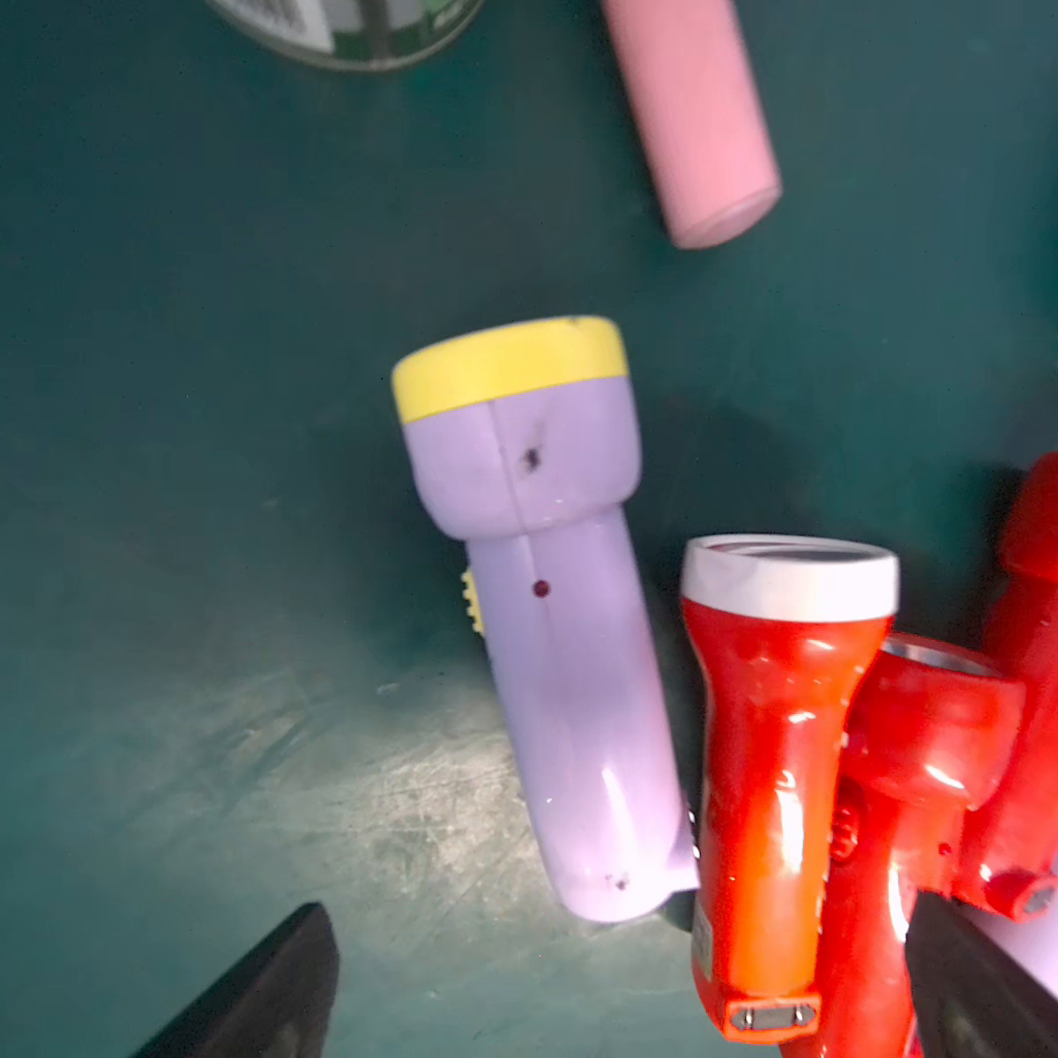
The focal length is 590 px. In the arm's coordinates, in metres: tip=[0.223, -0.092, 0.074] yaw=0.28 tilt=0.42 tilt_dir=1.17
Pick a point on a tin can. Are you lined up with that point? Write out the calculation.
Tin can: pixel (342, 34)
Going straight down, the gripper lands at: (582, 807)
Error right in the picture: about -0.039 m
Error up in the picture: about 0.139 m
Picture right, in the arm's axes = (cos(yaw), sin(yaw)) = (cos(0.28), sin(0.28)) = (0.961, 0.276)
Picture up, in the arm's axes = (-sin(yaw), cos(yaw)) = (-0.276, 0.961)
Move = error right * picture right + error up * picture up = -0.039 * (0.961, 0.276) + 0.139 * (-0.276, 0.961) = (-0.076, 0.123) m
New position = tip + move = (0.223, -0.092) + (-0.076, 0.123) = (0.147, 0.031) m
Distance to move = sqrt((-0.076)^2 + 0.123^2) = 0.145 m
Lined up (within 0.02 m)? 0.145 >= 0.02, so no
